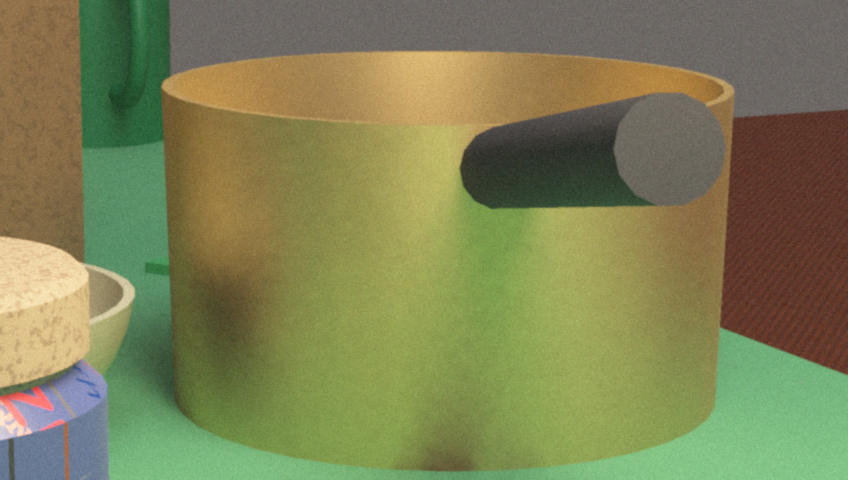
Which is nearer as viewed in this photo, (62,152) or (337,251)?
(337,251)

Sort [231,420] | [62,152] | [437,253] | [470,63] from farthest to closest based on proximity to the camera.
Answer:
[62,152] → [470,63] → [231,420] → [437,253]

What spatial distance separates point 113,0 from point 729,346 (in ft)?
1.607

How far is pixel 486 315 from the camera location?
1.970 feet

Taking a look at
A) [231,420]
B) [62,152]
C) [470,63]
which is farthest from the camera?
[62,152]

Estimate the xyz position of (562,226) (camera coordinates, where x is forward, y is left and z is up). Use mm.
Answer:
(600, -37, 4)

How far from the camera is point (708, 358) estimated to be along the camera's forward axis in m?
0.655

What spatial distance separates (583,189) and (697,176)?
4.0 centimetres

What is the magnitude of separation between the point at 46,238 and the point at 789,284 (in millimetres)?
3550

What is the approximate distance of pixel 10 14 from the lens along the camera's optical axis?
2.661ft

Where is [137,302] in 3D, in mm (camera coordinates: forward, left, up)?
(806, 103, -22)

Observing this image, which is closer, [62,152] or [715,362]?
[715,362]

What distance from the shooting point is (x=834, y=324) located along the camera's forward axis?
3965mm

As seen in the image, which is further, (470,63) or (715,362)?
(470,63)

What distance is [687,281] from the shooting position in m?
0.633

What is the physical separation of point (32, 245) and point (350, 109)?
0.390 metres

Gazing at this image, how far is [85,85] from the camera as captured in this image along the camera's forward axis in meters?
1.139

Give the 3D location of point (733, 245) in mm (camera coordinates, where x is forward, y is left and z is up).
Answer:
(4645, -639, -11)

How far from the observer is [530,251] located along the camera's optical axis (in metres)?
0.599

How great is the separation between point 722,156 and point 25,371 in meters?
0.155

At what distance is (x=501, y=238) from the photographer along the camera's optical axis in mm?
596

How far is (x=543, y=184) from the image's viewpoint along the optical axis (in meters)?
0.495

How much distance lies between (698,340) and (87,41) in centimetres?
56.4
